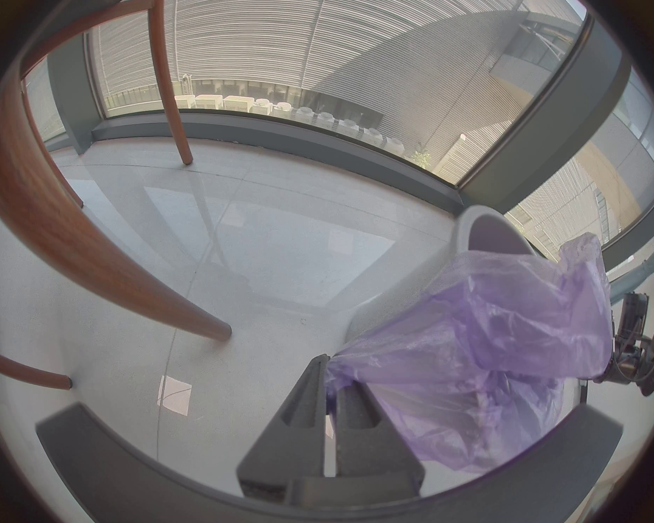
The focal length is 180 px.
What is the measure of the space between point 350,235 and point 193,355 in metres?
0.35

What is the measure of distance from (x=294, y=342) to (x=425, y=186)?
52.2 centimetres

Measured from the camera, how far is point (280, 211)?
356mm

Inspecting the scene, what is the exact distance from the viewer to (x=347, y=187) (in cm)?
44.1

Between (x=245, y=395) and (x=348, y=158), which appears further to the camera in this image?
(x=348, y=158)

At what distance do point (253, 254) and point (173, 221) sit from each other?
18.4 centimetres

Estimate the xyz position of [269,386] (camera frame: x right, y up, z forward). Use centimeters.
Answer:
(-8.4, -18.0, 22.5)

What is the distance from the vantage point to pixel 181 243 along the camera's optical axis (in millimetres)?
274

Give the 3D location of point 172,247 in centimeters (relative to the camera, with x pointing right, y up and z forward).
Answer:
(-27.7, 2.7, 26.6)

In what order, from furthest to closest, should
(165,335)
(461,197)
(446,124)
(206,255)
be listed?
(461,197)
(446,124)
(206,255)
(165,335)

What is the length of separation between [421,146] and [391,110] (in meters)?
0.14

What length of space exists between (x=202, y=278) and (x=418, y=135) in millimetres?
622

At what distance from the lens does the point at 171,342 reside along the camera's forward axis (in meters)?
0.21

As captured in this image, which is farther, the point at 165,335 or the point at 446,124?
the point at 446,124

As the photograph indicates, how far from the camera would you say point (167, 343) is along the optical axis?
20.7 cm

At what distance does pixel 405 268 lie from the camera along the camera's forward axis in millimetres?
379

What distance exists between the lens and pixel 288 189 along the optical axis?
0.39 m

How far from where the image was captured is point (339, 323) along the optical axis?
11.49 inches

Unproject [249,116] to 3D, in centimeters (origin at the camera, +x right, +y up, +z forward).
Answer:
(-21.9, 41.5, 41.2)

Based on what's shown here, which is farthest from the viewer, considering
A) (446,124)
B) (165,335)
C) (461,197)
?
(461,197)

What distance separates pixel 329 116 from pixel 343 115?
38 mm

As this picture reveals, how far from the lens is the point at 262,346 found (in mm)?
247
